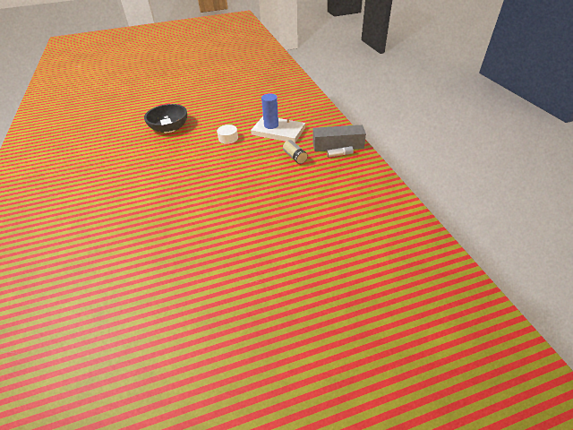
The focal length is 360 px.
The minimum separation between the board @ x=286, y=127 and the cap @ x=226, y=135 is 2.9 centimeters.
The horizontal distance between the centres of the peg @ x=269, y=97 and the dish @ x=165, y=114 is 23.4 centimeters.
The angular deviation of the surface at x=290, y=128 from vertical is 90 deg.
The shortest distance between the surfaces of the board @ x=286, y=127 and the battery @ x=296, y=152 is 2.2 centimeters.
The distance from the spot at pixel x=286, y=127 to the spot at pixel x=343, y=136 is 13.2 centimeters.
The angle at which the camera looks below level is 45 deg.
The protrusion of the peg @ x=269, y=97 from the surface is 6.3 centimeters.
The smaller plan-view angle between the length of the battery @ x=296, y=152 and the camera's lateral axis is 59 deg.
